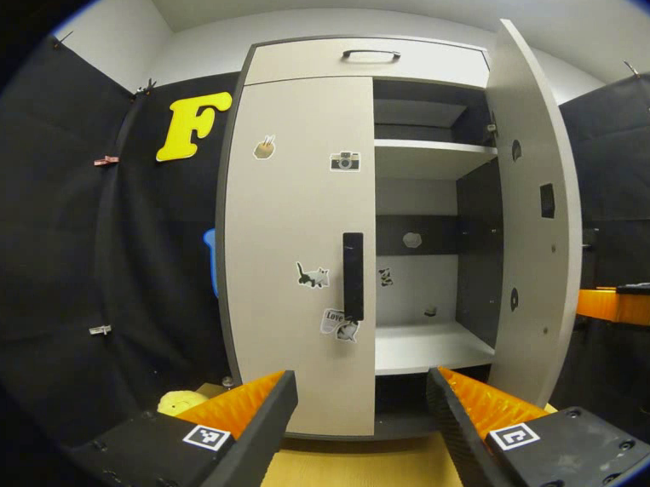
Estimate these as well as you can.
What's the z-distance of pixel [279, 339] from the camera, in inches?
17.4 inches

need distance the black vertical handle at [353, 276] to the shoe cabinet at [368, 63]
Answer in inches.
18.2 inches

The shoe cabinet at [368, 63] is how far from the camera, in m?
0.424 metres

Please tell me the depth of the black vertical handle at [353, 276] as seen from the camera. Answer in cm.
39.0 centimetres

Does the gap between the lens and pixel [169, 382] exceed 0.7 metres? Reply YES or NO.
YES

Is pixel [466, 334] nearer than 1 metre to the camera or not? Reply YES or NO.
YES

